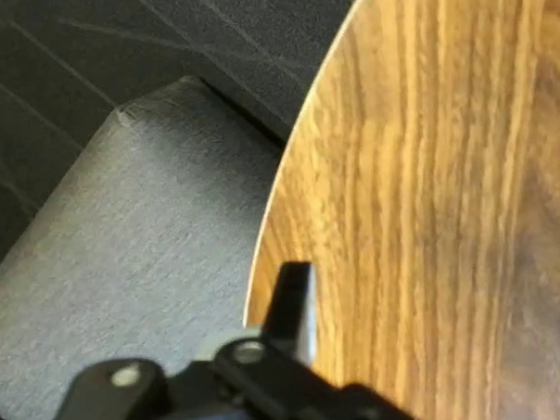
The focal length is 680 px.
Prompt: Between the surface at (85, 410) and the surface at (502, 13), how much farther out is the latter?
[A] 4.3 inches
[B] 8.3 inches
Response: [A] 4.3 inches

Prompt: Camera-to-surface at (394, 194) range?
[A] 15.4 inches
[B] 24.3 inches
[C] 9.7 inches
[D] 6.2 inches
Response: [C] 9.7 inches

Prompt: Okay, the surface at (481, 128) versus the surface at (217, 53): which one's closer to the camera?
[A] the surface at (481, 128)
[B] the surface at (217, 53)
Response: [A] the surface at (481, 128)

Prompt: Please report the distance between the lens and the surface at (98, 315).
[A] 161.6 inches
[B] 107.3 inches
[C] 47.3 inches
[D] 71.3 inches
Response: [C] 47.3 inches

